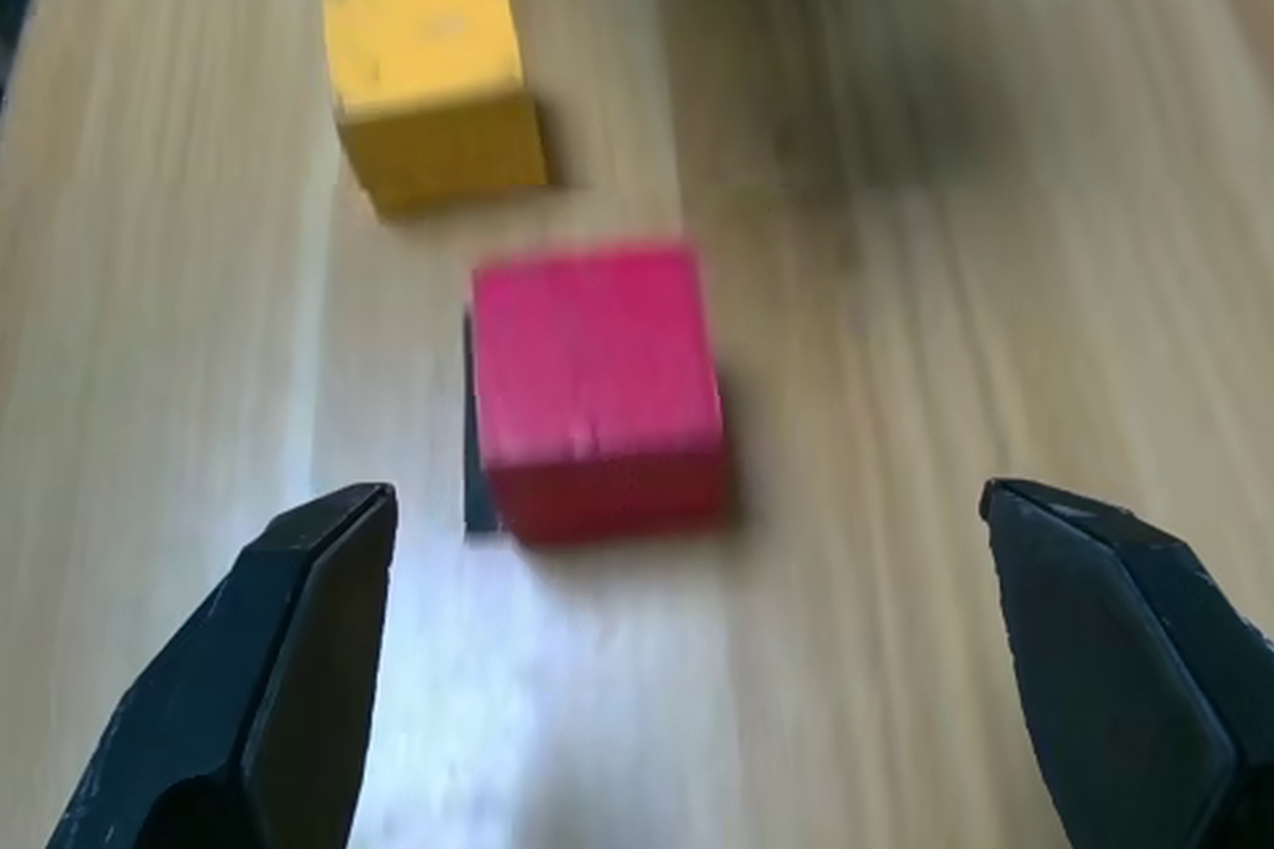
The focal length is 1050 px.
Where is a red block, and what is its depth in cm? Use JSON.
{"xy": [592, 359], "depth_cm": 17.2}
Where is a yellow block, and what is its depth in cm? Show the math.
Pixel: (433, 104)
Opposite edges: (337, 106), (520, 69)
Size in pixels = √((520 − 337)² + (106 − 69)²) = 187 px
Physical size ≈ 3.8 cm
Depth = focal length × physical size ÷ size in pixels = 1050 × 3.8 ÷ 187 = 21.3 cm
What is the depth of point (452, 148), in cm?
22.3
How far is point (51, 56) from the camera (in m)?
0.27
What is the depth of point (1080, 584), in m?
0.10
